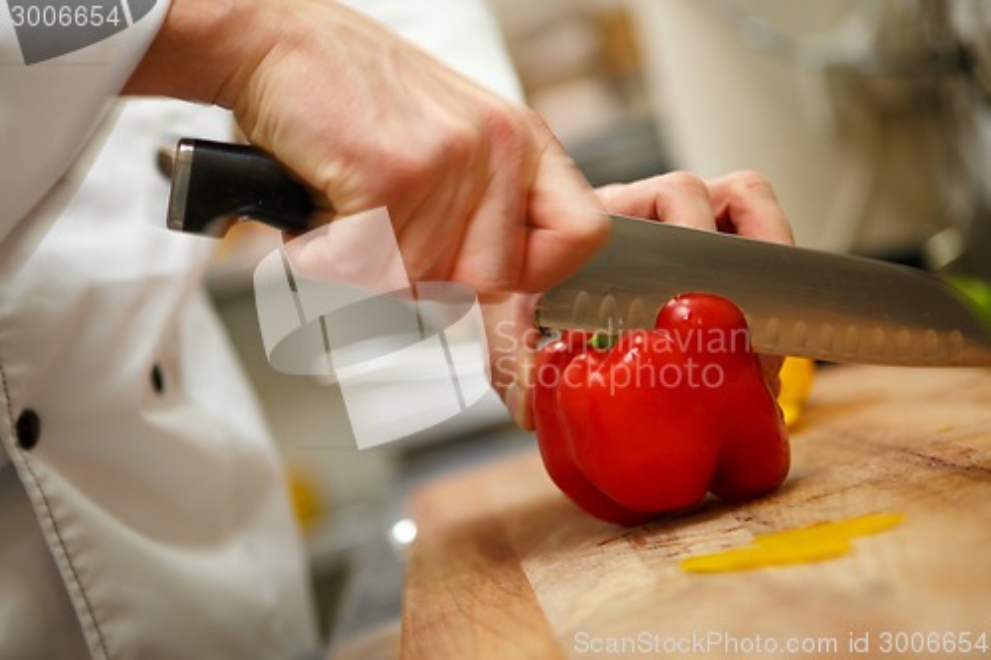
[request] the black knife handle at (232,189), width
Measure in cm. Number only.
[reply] 3.0
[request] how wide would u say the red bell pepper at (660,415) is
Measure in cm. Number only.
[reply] 8.9
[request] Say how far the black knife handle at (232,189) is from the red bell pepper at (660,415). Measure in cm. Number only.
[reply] 17.7
